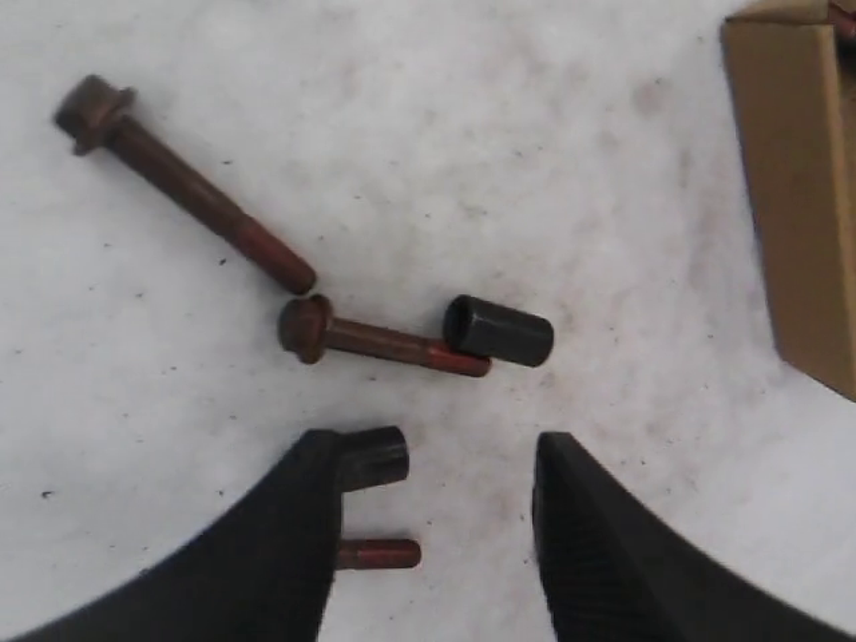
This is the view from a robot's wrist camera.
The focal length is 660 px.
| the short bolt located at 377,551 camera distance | 0.23 m |
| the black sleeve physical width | 0.02 m |
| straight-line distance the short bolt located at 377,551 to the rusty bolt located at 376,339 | 0.08 m |
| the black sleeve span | 0.04 m |
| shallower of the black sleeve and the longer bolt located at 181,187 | The longer bolt |
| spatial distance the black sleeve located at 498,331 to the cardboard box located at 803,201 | 0.12 m |
